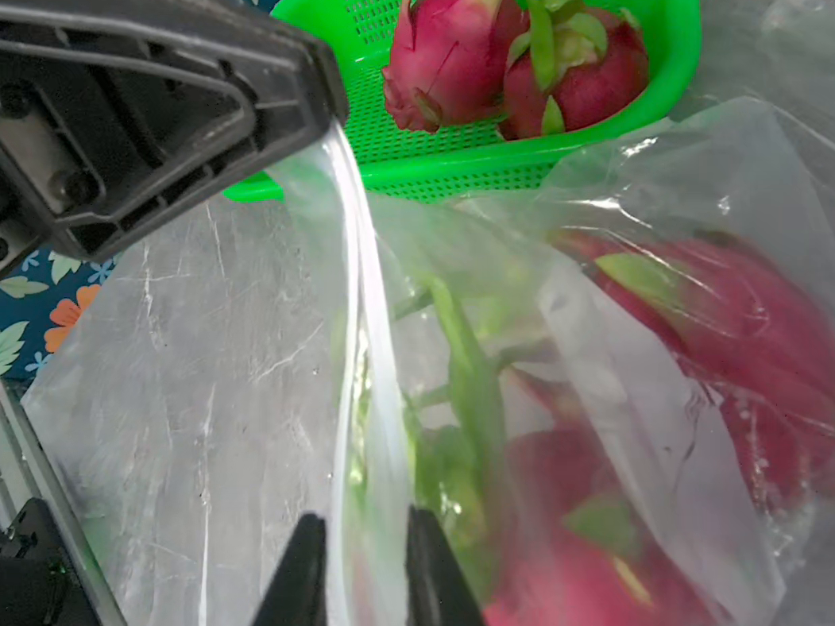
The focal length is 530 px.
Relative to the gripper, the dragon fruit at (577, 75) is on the right.
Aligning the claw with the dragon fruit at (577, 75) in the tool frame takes 123 millimeters right and 30 millimeters up.
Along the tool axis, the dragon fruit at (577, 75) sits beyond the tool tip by 241 millimeters.
